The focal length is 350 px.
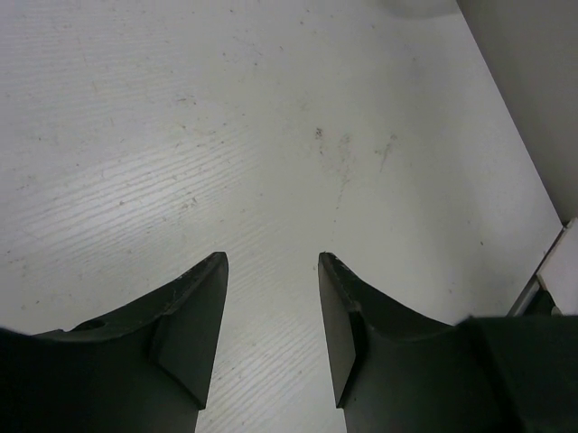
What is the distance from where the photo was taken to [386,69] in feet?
1.223

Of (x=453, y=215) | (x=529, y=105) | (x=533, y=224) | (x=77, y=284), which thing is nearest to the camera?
(x=77, y=284)

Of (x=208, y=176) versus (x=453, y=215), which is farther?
(x=453, y=215)

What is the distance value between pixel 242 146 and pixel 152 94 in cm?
6.9

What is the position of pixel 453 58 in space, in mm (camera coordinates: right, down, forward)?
(226, -215, 459)

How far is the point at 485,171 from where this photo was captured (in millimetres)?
437

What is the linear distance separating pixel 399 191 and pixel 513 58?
374 millimetres

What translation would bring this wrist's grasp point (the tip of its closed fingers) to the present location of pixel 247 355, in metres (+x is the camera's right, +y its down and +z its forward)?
(-0.018, 0.069, 0.074)

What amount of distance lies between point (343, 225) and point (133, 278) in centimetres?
16.6

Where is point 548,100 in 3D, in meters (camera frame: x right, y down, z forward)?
(0.398, -0.181, 0.520)

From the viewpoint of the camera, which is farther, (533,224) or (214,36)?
(533,224)

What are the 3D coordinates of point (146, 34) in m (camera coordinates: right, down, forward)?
(-0.091, -0.126, 0.235)

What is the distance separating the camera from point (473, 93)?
46.7cm

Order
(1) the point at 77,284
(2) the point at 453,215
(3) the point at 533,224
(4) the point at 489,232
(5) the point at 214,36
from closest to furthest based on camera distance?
(1) the point at 77,284, (5) the point at 214,36, (2) the point at 453,215, (4) the point at 489,232, (3) the point at 533,224

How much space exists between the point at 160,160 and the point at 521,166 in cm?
50.0

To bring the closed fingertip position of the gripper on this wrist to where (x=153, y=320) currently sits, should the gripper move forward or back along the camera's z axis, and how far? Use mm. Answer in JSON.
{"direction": "back", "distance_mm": 71}

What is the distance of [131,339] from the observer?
0.203ft

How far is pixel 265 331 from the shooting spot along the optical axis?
0.767 ft

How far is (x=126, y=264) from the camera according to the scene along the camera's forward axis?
0.198 m

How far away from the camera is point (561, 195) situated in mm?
557

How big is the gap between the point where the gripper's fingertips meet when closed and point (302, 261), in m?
0.115

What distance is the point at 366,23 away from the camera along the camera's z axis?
372 mm

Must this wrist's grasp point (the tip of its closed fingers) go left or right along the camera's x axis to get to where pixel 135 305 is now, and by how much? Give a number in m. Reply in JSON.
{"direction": "left", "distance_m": 0.033}

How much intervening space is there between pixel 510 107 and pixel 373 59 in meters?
0.296

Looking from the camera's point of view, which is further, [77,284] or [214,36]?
[214,36]

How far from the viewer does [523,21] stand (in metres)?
0.504

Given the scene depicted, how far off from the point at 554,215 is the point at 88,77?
0.611 metres
